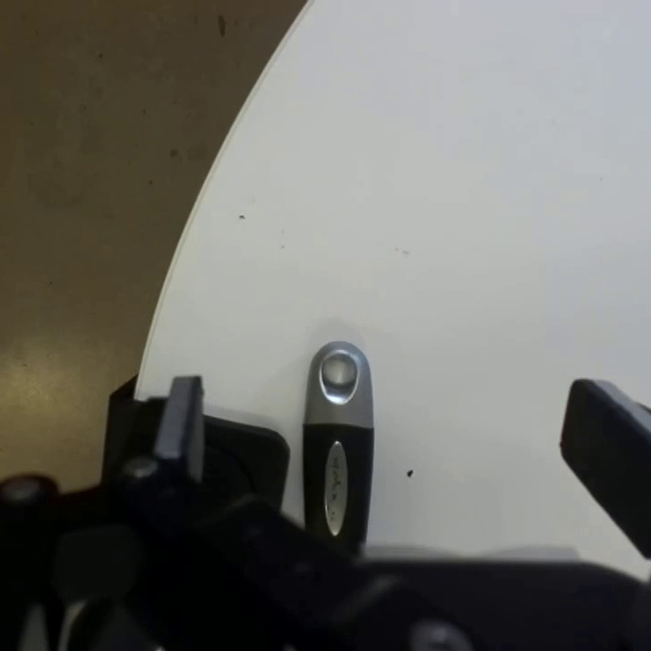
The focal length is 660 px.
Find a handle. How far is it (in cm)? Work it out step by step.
Pixel: (338, 444)
Opposite edges: (304, 489), (370, 489)
Span in the image = 370 - 304 = 66 px
True span ~ 2.7 cm
Distance = focal length * true span / span in the image = 660 * 2.7 / 66 = 27.0 cm
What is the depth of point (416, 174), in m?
0.264
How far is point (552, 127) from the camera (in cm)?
25.3
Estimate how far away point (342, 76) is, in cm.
26.3
